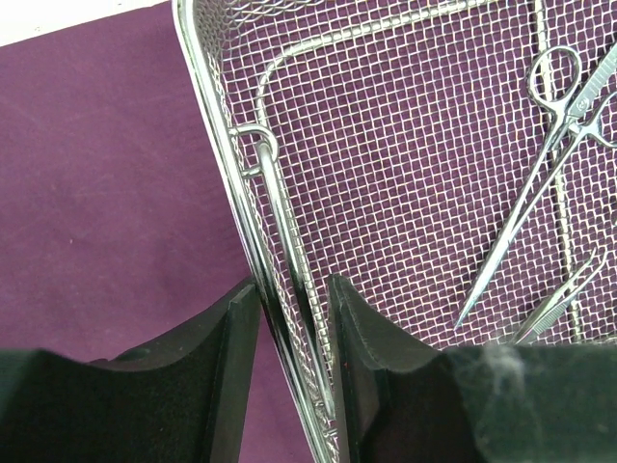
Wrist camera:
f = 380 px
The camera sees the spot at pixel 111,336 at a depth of 7.8 inches.
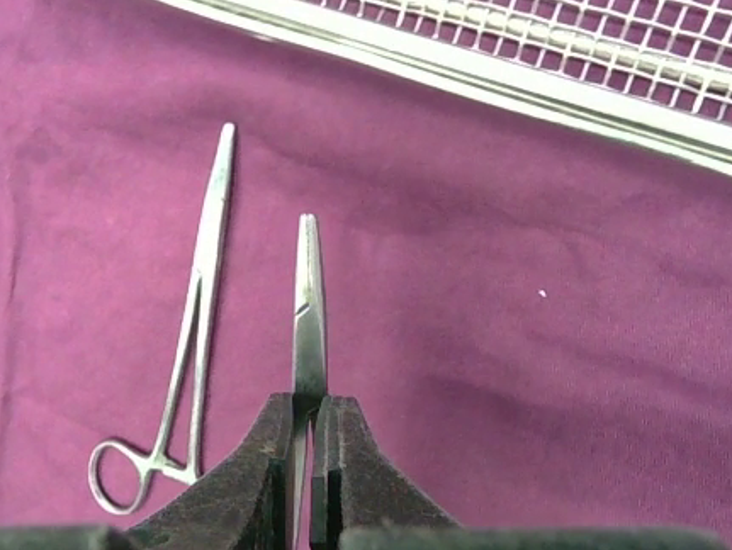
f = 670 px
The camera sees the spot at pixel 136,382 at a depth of 8.5 inches.
